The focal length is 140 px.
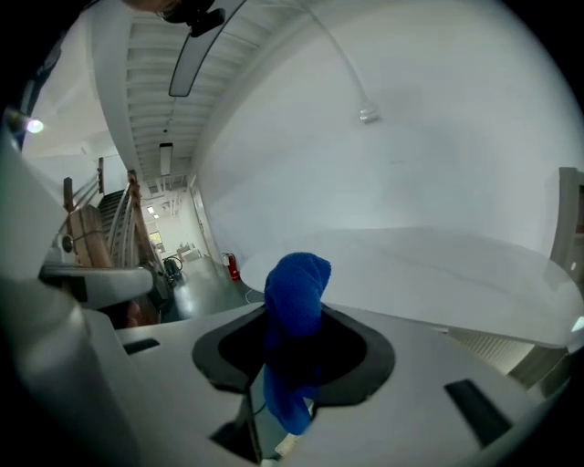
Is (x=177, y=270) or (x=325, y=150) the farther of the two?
(x=177, y=270)

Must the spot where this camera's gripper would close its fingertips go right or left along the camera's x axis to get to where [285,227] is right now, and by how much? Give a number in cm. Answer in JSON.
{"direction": "left", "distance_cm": 5.3}

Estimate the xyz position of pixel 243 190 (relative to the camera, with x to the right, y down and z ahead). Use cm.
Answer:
(-52.5, -47.1, 138.6)

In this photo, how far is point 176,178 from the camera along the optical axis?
301.5 cm

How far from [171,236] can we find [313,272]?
6303mm

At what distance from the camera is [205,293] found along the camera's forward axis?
1.84 metres

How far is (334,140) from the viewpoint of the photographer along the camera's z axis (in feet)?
2.14

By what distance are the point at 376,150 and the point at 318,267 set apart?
2.359 ft

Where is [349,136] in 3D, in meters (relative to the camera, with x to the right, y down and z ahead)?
(0.292, -0.507, 0.596)

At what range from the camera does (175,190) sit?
3.29 m

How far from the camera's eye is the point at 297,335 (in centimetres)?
7.8

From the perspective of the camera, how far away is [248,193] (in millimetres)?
1333

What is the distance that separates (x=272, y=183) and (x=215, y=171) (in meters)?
1.26

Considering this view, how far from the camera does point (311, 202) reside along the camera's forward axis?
0.88 m

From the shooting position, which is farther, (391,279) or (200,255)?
(200,255)

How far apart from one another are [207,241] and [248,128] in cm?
300.2

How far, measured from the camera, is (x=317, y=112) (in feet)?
2.12

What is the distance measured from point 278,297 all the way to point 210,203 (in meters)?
2.67

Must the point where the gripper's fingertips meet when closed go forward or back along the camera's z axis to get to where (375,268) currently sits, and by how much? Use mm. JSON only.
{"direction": "forward", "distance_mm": 265}

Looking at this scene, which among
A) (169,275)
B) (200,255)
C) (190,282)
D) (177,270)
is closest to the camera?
(190,282)

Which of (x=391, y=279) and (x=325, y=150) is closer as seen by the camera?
(x=391, y=279)

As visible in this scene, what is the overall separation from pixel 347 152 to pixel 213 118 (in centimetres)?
199.5

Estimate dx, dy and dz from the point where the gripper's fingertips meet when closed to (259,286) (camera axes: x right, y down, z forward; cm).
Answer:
(-9.7, 11.3, 30.6)

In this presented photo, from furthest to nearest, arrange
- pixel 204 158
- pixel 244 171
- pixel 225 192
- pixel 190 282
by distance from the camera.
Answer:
pixel 190 282 → pixel 204 158 → pixel 225 192 → pixel 244 171

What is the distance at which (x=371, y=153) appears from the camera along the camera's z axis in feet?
1.83

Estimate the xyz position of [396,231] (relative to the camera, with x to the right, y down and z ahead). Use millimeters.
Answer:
(514, -15, 588)

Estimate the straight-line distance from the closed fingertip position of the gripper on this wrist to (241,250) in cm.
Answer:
188.6
